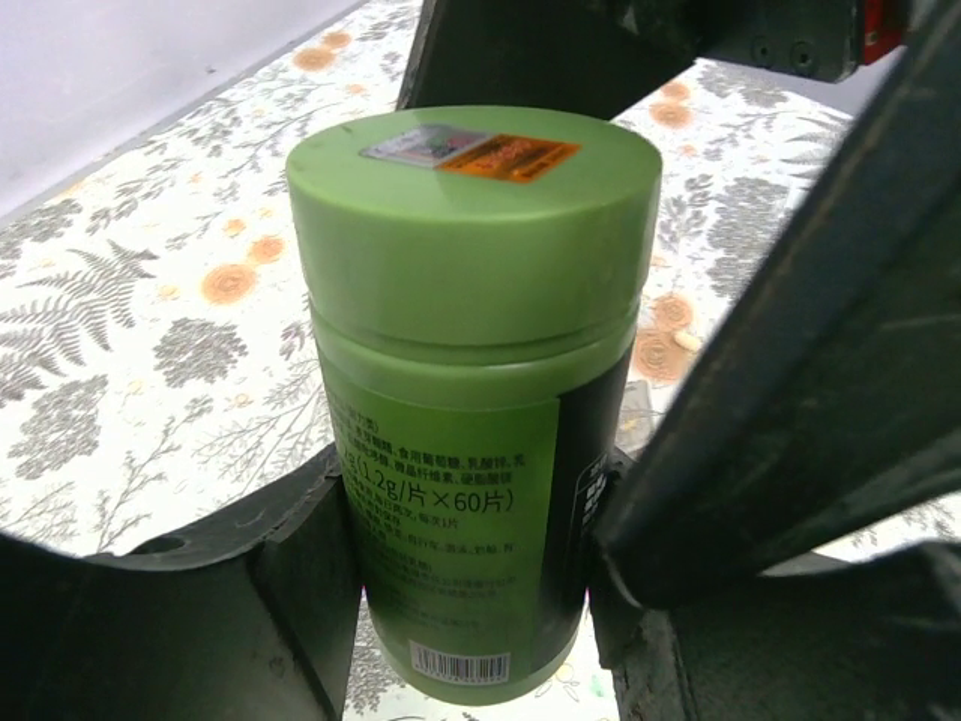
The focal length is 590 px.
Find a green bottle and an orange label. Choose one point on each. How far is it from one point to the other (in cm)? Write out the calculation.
Green bottle: pixel (475, 239), depth ≈ 6.0 cm
Orange label: pixel (515, 158), depth ≈ 7.4 cm
Gap across the image ≈ 1.4 cm
Depth gap = 7.4 − 6.0 = 1.4 cm
Distance = √(gap across the image² + depth gap²) = √(1.4² + 1.4²) = 2.0 cm
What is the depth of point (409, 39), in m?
0.610
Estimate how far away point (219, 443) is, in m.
0.363
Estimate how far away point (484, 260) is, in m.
0.062
